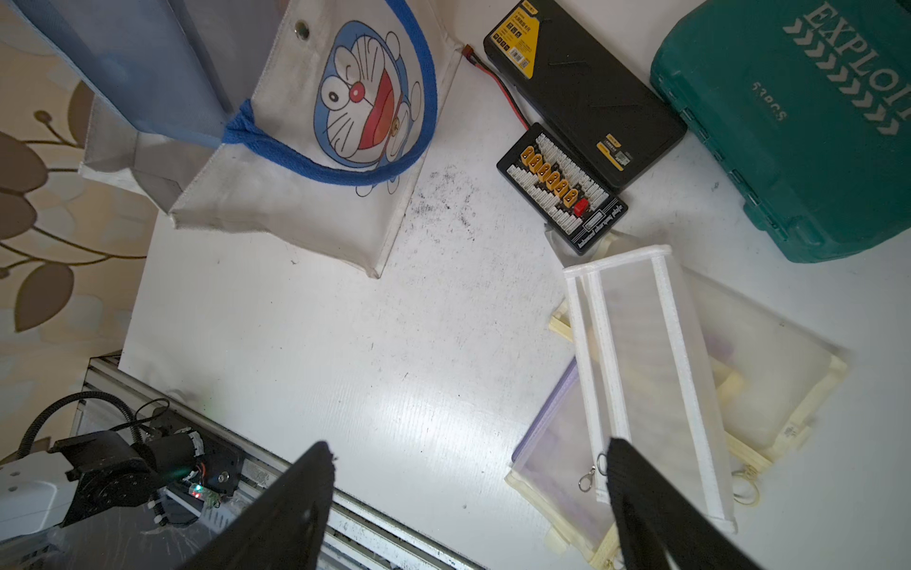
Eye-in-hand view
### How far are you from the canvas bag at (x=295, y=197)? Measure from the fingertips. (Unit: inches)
11 inches

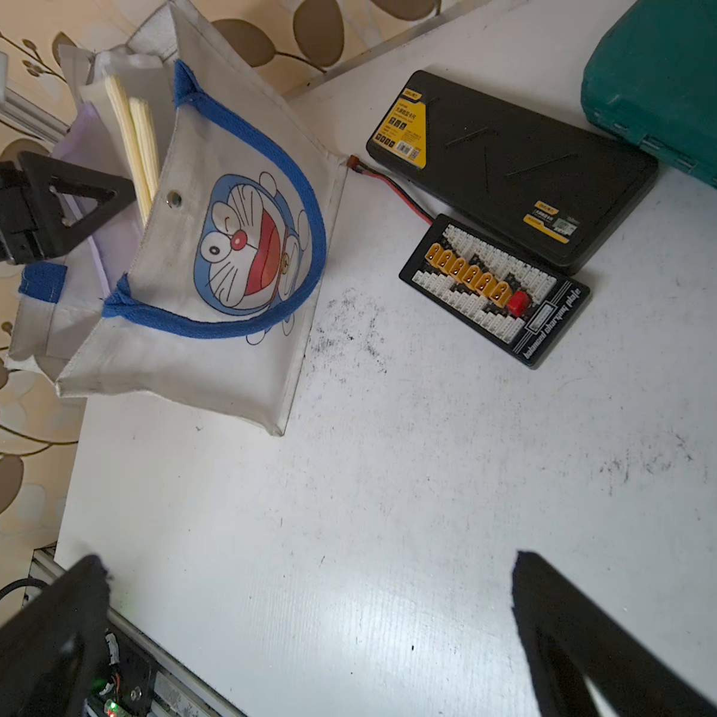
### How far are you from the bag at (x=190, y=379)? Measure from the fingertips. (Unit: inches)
12 inches

